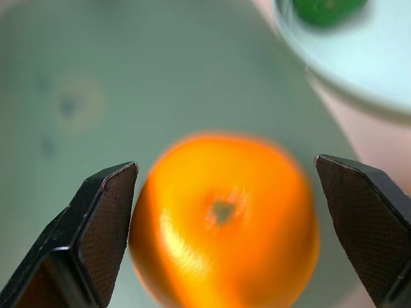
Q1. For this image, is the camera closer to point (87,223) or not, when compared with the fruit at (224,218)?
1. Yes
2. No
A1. 1. Yes

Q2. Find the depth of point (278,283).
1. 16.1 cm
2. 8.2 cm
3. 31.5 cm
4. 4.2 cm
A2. 2. 8.2 cm

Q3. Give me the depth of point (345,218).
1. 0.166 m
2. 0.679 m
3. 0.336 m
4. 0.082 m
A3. 4. 0.082 m

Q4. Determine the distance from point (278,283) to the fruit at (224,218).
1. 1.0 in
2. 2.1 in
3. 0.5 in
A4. 1. 1.0 in

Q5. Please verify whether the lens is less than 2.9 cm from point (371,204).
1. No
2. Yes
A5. 1. No

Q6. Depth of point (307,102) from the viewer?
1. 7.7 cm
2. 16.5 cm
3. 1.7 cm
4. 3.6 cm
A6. 2. 16.5 cm

